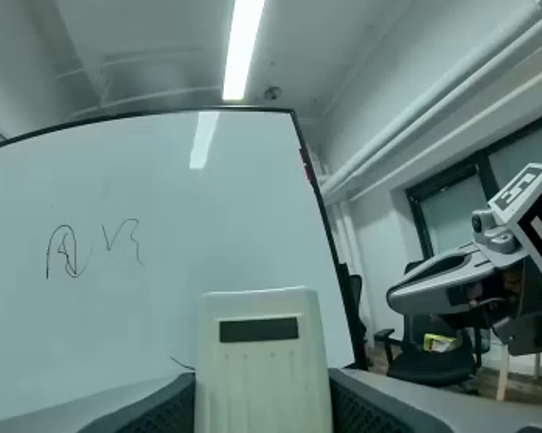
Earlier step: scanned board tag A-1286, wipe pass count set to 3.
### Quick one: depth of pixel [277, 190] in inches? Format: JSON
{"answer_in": 29.0}

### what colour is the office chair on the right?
The chair is black.

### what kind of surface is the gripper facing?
A whiteboard with scribbles on it

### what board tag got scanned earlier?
The scanned board tag was A-1286.

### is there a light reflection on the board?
Yes, the ceiling strip light reflects near the top of the board.

